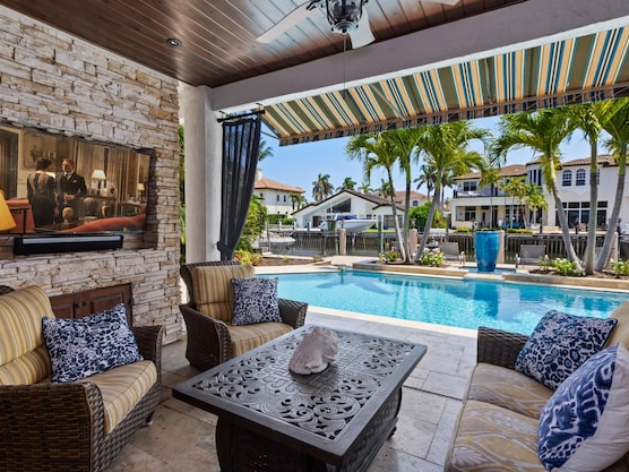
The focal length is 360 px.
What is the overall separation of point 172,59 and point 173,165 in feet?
3.91

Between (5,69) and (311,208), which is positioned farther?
(311,208)

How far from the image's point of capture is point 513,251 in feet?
40.2

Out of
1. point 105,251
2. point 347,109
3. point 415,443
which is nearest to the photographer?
point 415,443

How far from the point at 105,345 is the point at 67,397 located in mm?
720

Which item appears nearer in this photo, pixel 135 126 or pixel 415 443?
pixel 415 443

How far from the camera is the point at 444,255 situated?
1117cm

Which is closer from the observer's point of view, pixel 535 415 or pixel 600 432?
pixel 600 432

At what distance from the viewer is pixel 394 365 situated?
2255mm

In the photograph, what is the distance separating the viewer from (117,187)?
3714 mm

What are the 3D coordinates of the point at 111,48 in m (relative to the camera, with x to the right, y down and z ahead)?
(-2.05, -1.89, 3.49)

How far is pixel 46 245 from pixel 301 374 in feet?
8.45

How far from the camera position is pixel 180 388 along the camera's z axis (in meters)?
1.83

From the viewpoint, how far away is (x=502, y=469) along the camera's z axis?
1442mm

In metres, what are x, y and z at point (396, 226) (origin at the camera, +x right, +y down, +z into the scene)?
(2.39, -0.27, 10.69)

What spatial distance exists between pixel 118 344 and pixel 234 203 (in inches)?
105

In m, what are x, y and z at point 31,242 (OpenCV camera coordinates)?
(-2.42, 0.06, 2.93)

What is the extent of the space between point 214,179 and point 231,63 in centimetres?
148

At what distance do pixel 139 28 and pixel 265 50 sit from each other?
119 cm

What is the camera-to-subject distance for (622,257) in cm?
1054

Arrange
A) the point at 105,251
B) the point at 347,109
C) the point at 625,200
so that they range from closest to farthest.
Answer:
the point at 105,251 < the point at 347,109 < the point at 625,200

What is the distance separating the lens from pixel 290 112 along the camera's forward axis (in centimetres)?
480

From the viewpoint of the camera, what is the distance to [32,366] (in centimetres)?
208
